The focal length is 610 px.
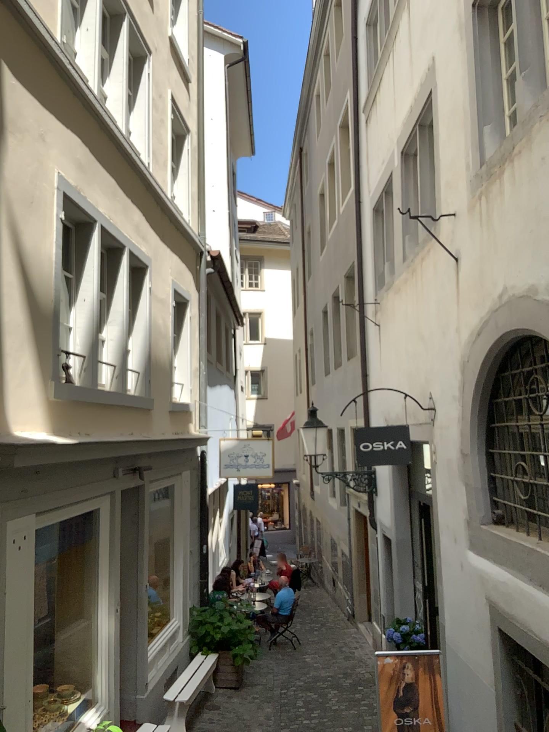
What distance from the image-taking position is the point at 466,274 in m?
4.95

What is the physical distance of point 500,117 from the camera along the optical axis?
4.38 m

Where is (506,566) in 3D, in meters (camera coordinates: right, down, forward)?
(1.70, 1.49, 4.53)

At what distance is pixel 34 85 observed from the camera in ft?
15.8

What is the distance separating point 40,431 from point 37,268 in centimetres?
117

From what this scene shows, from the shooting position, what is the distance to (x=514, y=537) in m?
4.45

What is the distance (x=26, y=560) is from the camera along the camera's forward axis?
4.07 metres

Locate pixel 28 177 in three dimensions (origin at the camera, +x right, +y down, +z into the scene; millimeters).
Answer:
(-1768, -1335, 4398)

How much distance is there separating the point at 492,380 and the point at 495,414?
0.27m

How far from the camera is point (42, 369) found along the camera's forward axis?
14.7 ft

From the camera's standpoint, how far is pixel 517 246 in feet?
13.5

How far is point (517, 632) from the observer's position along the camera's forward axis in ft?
14.7

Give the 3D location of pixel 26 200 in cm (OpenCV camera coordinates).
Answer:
(-176, -115, 433)

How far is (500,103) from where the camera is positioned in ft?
14.4
